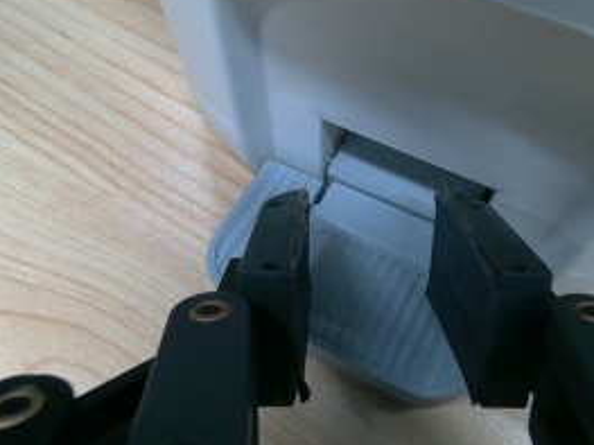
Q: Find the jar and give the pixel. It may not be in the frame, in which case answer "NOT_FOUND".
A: NOT_FOUND
